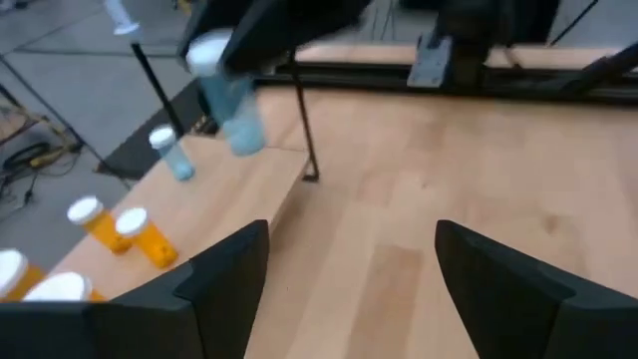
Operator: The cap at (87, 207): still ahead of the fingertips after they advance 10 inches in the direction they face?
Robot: no
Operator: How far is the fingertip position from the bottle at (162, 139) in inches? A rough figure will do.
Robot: 12
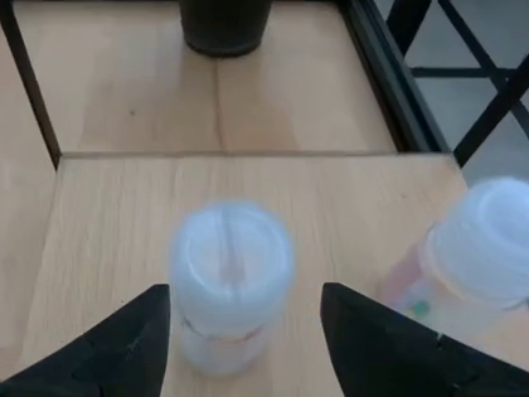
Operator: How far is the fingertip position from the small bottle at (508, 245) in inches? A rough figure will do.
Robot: 3
